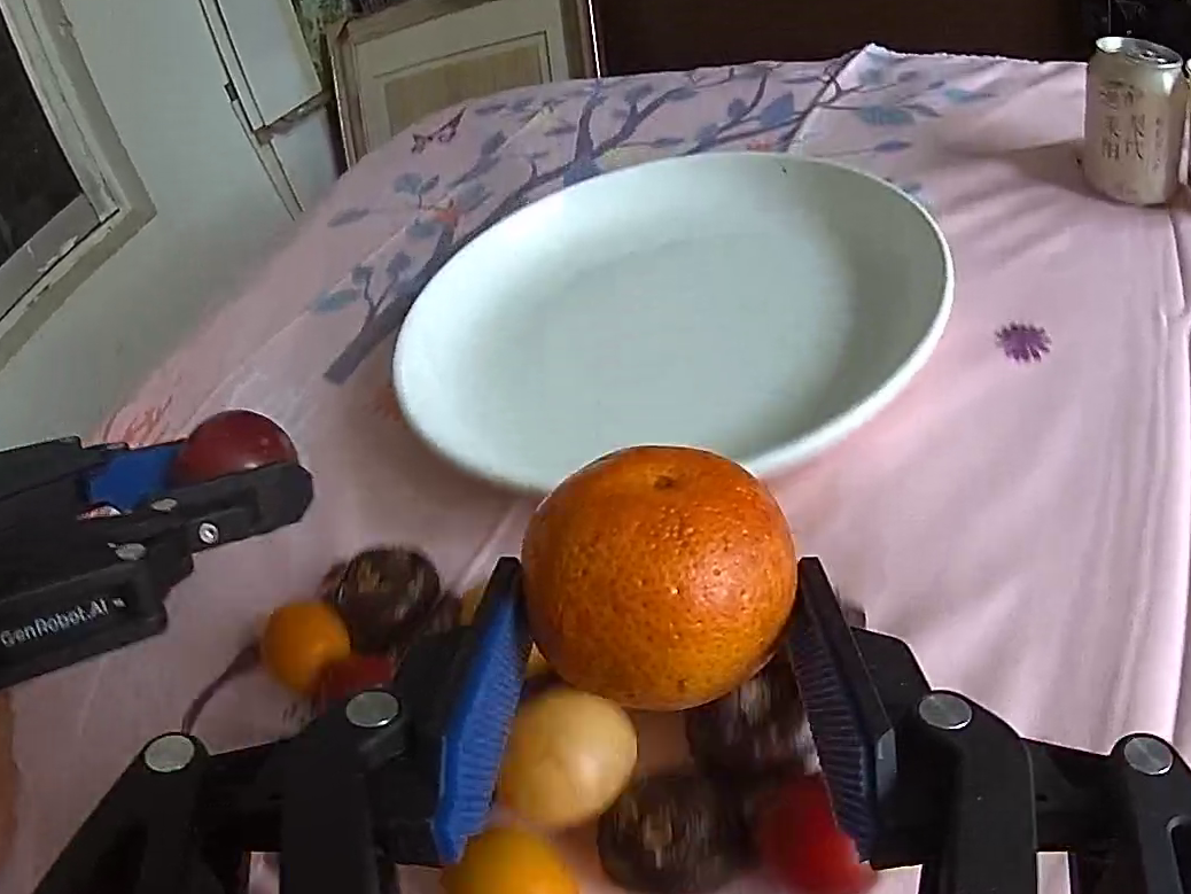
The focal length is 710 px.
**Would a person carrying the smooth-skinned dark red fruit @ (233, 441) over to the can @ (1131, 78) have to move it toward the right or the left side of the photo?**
right

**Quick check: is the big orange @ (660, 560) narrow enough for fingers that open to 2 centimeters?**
No.

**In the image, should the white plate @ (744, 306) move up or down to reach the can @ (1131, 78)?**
up

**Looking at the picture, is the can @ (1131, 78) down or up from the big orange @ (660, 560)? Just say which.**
up

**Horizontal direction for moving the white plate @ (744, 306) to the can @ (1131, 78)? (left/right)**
right

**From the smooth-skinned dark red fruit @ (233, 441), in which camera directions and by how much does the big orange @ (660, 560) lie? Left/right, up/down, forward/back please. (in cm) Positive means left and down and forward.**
[-12.4, 1.1, -7.7]

